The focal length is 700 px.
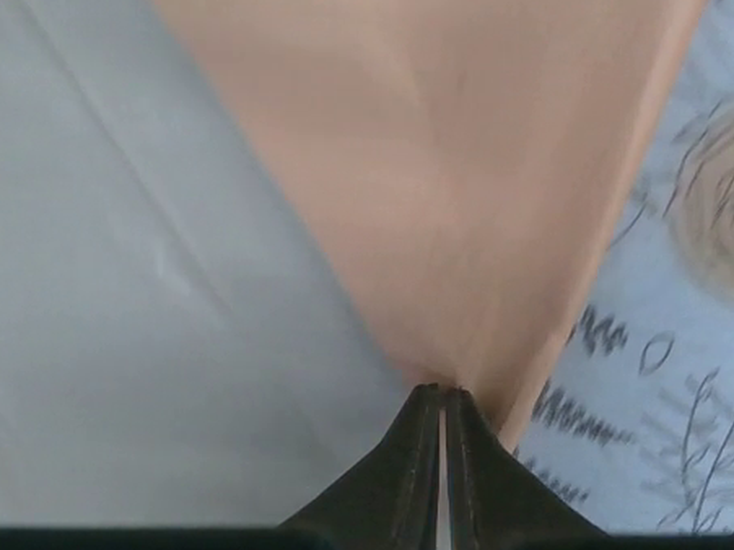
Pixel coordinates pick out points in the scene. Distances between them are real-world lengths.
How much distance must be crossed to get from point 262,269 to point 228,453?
0.05 metres

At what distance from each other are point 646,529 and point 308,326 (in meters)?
0.09

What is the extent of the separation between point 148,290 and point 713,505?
0.13 metres

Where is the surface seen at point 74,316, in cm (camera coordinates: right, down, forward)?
(-7.2, 1.1, 18.3)

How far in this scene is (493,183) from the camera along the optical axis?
0.13 m

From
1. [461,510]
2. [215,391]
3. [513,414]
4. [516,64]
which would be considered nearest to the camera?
[461,510]

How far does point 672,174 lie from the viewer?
11.7 centimetres

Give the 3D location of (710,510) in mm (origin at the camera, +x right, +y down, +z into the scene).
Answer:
(71, 49, 135)

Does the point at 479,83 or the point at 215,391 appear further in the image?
the point at 215,391

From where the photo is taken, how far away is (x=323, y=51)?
0.430 ft

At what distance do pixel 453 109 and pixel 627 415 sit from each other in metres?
0.07

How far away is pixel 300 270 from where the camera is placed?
15.3 cm

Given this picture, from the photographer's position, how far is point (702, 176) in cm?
11.5

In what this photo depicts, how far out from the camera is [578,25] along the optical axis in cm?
11.3

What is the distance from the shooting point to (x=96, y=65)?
0.15m

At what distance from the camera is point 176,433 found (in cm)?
18.5

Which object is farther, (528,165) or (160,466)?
(160,466)

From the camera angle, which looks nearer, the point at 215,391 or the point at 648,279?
the point at 648,279

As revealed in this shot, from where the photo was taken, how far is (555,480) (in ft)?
0.48

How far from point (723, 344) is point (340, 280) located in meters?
0.08

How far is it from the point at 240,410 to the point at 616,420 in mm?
89

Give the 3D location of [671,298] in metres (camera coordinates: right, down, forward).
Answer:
(0.056, 0.004, 0.124)

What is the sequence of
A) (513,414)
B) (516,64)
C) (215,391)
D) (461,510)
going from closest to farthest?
(461,510), (516,64), (513,414), (215,391)
